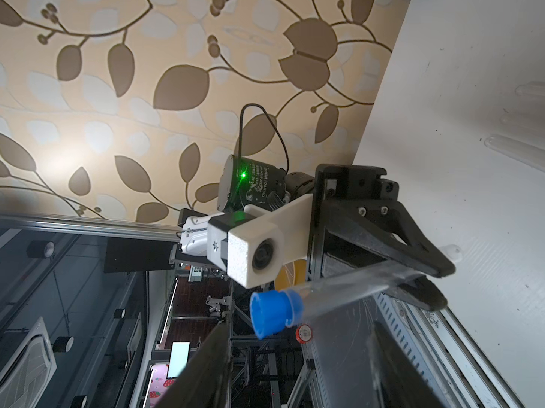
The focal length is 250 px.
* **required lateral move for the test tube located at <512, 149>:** right
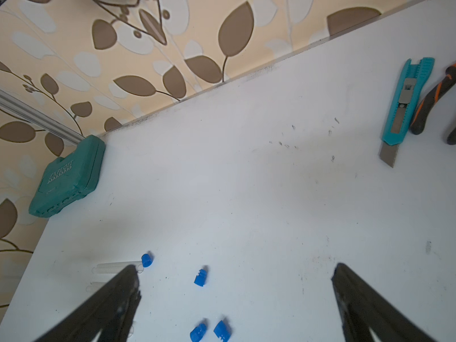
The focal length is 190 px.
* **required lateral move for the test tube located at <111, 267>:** left
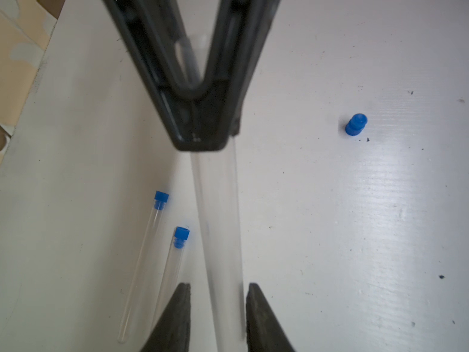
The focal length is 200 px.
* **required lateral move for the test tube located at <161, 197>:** left
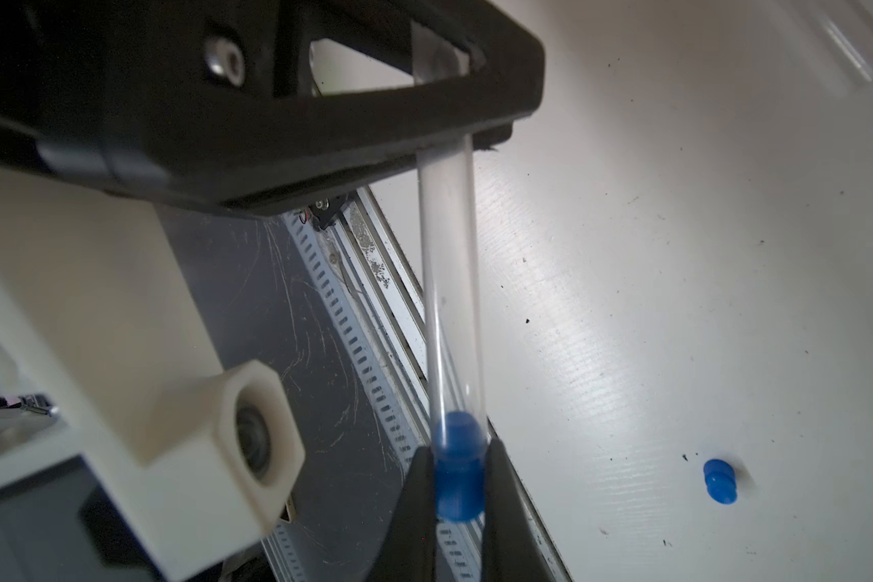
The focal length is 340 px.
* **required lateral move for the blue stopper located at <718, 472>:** right
